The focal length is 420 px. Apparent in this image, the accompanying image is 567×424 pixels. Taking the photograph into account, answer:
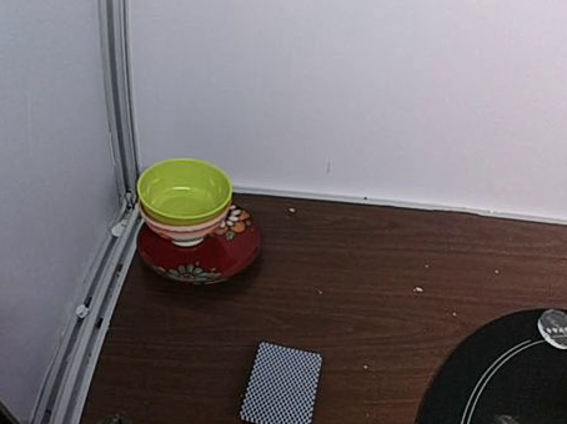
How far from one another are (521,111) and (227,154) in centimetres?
45.2

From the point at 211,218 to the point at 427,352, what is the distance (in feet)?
0.928

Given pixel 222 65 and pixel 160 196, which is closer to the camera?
pixel 160 196

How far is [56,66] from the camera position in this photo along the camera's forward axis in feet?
1.266

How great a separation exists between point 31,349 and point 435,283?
0.482m

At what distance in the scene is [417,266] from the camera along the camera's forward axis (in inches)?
21.02

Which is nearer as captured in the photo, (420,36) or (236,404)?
(236,404)

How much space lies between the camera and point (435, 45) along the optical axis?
51.1 centimetres

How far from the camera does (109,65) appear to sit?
508 millimetres

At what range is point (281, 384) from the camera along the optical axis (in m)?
0.368

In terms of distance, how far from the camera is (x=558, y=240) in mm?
613

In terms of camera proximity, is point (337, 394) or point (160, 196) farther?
point (160, 196)

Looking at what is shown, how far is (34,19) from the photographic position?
0.325m

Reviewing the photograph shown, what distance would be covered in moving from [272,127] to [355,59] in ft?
0.498

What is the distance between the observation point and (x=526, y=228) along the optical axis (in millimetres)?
628

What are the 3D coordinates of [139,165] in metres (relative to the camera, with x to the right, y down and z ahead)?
(-0.227, -0.074, 0.634)

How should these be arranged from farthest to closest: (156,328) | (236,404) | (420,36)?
(420,36) > (156,328) > (236,404)

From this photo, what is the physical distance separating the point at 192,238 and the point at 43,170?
0.633 feet

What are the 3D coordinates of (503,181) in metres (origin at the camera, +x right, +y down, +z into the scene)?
(0.363, -0.053, 0.628)

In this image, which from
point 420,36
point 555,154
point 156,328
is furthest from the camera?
point 555,154

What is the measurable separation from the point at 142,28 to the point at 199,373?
17.20 inches

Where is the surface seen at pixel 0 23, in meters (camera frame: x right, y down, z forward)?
(-0.237, -0.159, 0.274)

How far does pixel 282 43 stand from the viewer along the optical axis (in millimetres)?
523
